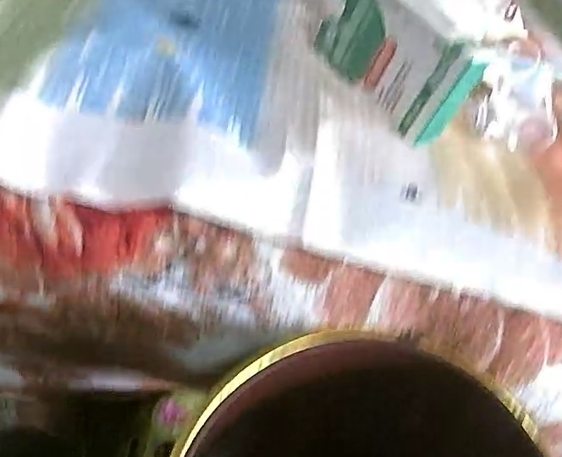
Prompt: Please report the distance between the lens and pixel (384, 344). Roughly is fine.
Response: 28 cm.

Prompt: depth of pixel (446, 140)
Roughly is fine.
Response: 32 cm.

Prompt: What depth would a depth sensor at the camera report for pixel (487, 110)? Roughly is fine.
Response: 32 cm.

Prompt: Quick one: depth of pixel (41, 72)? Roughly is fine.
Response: 24 cm.

